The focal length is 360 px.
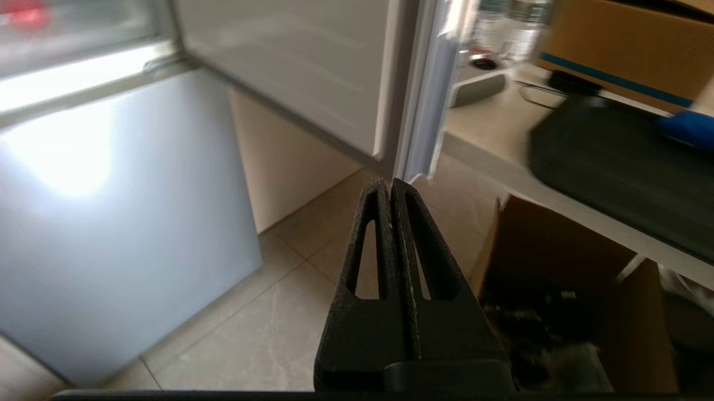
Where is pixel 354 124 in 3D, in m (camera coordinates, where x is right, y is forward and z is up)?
(-0.004, 0.520, 0.109)

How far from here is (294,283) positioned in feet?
4.382

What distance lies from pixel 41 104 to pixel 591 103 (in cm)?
98.3

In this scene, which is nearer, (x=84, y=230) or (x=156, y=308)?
(x=84, y=230)

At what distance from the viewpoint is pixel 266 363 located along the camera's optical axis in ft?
3.689

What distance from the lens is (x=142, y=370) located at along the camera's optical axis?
1086 millimetres

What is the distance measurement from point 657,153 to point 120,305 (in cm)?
120.4

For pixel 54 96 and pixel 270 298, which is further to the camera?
pixel 270 298

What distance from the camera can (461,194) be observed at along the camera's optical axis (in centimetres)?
175.1

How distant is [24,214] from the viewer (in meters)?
0.681

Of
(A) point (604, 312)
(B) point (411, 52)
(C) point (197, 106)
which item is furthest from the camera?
(A) point (604, 312)

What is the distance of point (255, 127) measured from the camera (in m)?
1.094

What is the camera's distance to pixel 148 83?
2.411ft

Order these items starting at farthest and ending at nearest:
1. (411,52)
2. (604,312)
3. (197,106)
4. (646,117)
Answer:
1. (604,312)
2. (197,106)
3. (646,117)
4. (411,52)

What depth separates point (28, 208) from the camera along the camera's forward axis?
2.231ft

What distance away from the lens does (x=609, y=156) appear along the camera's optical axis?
0.530 meters

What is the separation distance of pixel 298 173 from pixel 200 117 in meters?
0.539

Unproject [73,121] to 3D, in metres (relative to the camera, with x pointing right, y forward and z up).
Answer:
(-0.526, 0.666, 0.146)

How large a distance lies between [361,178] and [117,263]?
1099 millimetres

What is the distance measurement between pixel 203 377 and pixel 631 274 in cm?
139.4

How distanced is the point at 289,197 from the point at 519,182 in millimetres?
1006

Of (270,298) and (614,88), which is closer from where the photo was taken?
(614,88)

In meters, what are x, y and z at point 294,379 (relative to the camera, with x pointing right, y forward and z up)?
(-0.192, 1.096, -0.548)
